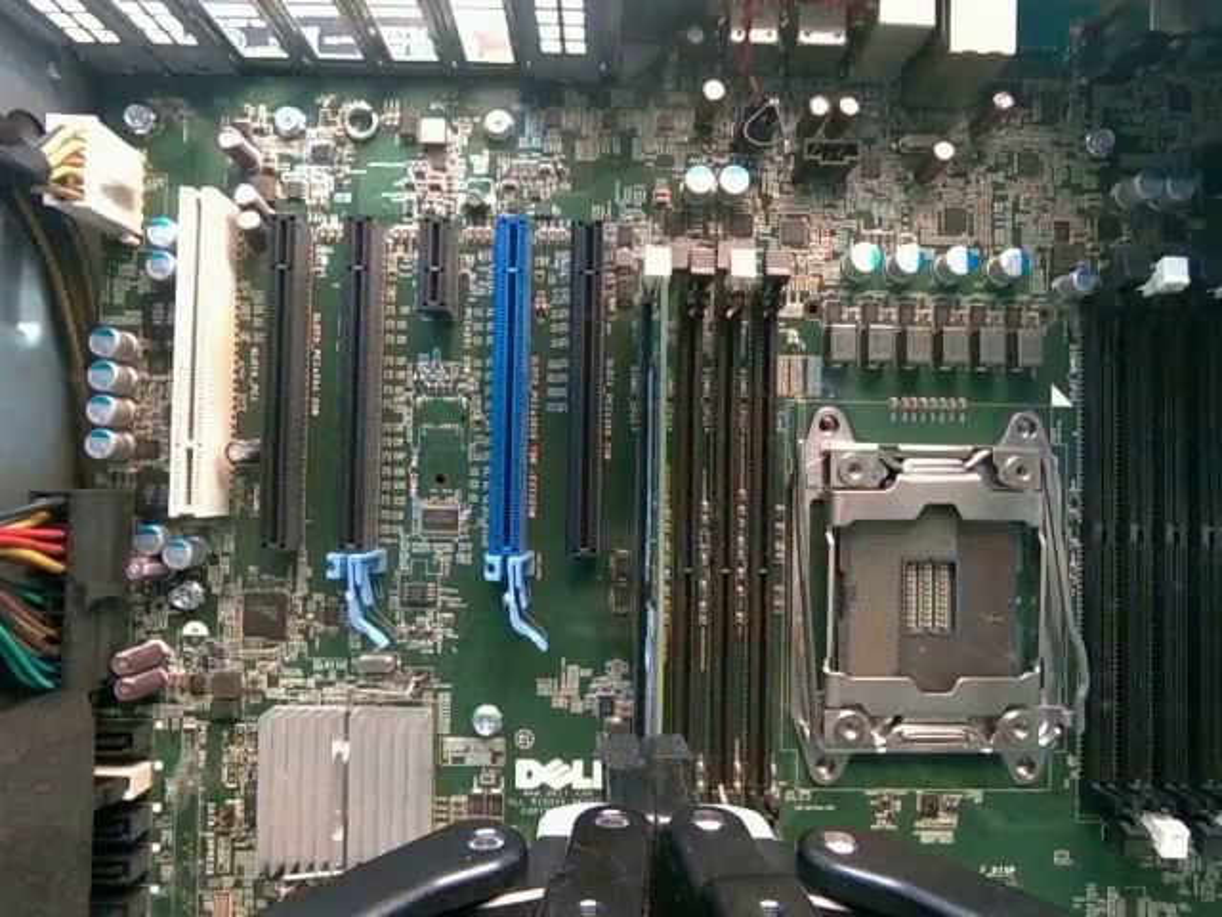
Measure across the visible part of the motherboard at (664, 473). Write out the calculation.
Actual size ≈ 30.5 cm
Edges: (102, 475), (1196, 473)
Size in pixels = sqrt((1196 - 102)^2 + (475 - 473)^2) = 1094 px
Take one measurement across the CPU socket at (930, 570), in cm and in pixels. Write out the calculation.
Actual size ≈ 8.3 cm
Edges: (930, 446), (930, 751)
Size in pixels = 751 - 446 = 305 px
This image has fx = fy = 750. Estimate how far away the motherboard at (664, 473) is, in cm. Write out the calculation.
Depth = focal length * actual size / size in pixels = 750 * 30.5 / 1094 = 20.9 cm
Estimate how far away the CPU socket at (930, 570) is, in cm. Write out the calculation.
Depth = focal length * actual size / size in pixels = 750 * 8.3 / 305 = 20.4 cm
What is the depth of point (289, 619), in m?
0.206
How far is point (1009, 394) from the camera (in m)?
0.211
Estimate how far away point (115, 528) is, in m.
0.196
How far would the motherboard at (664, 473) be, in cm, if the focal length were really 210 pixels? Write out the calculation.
Depth = focal length * actual size / size in pixels = 210 * 30.5 / 1094 = 5.9 cm
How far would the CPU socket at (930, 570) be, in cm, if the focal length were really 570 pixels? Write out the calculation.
Depth = focal length * actual size / size in pixels = 570 * 8.3 / 305 = 15.5 cm
